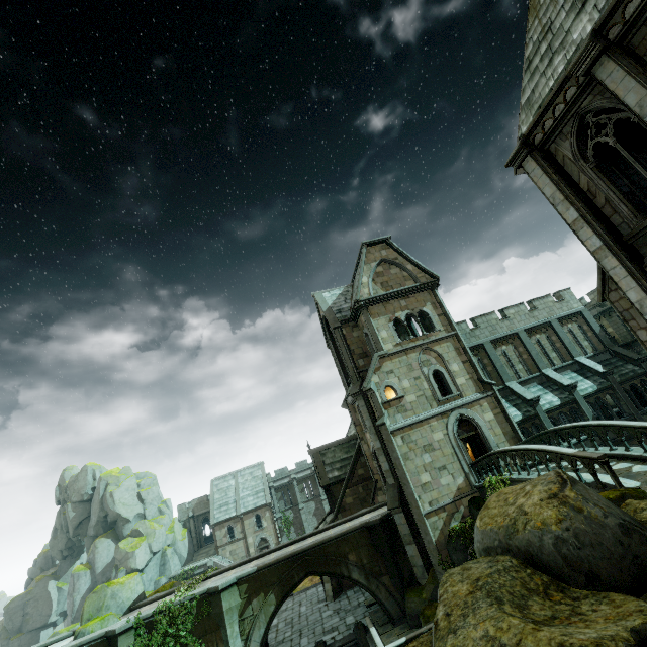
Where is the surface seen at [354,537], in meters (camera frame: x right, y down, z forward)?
(1.82, 12.61, 19.08)

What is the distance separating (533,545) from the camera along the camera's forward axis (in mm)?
5305

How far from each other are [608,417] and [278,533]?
43.3 meters

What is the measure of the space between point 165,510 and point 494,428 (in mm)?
50251

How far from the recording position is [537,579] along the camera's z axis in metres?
5.04

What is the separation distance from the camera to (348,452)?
2970 cm

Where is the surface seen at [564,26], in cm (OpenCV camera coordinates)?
(841, -1035, 1129)

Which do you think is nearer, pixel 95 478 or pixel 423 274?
pixel 423 274

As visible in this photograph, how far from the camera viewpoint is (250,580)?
704 inches

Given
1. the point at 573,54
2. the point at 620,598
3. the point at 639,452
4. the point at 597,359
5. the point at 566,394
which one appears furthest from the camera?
the point at 597,359

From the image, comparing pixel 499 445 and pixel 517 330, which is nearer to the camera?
pixel 499 445

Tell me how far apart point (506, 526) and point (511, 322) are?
2351 cm

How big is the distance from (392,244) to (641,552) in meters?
22.0

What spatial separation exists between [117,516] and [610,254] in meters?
59.5

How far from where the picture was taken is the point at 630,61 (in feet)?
30.1

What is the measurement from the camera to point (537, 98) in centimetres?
1239

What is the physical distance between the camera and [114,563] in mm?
41594

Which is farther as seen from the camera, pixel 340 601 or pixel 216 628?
pixel 340 601

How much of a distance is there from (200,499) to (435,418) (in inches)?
1837

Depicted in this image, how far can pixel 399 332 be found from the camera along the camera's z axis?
102 ft

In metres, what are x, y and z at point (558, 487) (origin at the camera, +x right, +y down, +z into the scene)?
(4.21, 2.94, 5.79)

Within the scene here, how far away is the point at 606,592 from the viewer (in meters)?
4.56

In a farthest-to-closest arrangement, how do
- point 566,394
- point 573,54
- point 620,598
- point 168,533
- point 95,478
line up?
1. point 95,478
2. point 168,533
3. point 566,394
4. point 573,54
5. point 620,598
